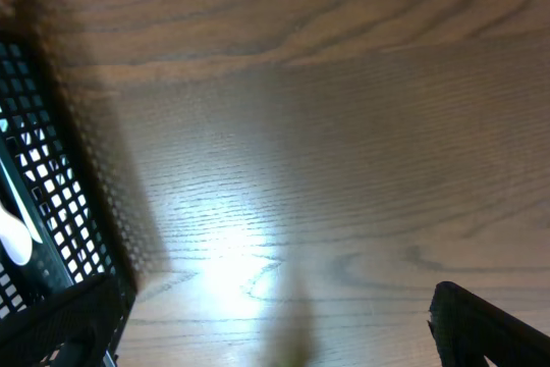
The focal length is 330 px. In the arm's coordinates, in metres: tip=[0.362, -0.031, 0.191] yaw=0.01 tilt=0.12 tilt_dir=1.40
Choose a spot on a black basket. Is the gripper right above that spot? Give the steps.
Black basket: pixel (1, 83)
Going straight down, the gripper lands at: (269, 151)
Gap right in the image: about -0.179 m
Gap up in the image: about 0.059 m
Image right, in the arm's axes = (cos(yaw), sin(yaw)) = (cos(0.01), sin(0.01)) = (1.000, 0.010)
Image up, in the arm's axes = (-sin(yaw), cos(yaw)) = (-0.010, 1.000)
Move = gap right * image right + gap up * image up = -0.179 * (1.000, 0.010) + 0.059 * (-0.010, 1.000) = (-0.180, 0.057) m
New position = tip + move = (0.362, -0.031) + (-0.180, 0.057) = (0.182, 0.026) m
Length of the move = sqrt((-0.180)^2 + 0.057^2) = 0.189 m
Lined up (within 0.02 m)? 0.189 >= 0.02, so no
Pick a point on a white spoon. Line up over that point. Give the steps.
White spoon: pixel (12, 232)
Going straight down, the gripper lands at: (269, 151)
Gap right in the image: about -0.238 m
Gap up in the image: about -0.075 m
Image right, in the arm's axes = (cos(yaw), sin(yaw)) = (cos(0.01), sin(0.01)) = (1.000, 0.010)
Image up, in the arm's axes = (-sin(yaw), cos(yaw)) = (-0.010, 1.000)
Move = gap right * image right + gap up * image up = -0.238 * (1.000, 0.010) + (-0.075) * (-0.010, 1.000) = (-0.237, -0.077) m
New position = tip + move = (0.362, -0.031) + (-0.237, -0.077) = (0.125, -0.108) m
Length of the move = sqrt((-0.237)^2 + (-0.077)^2) = 0.249 m
Lined up to begin with (within 0.02 m)? 0.249 >= 0.02, so no
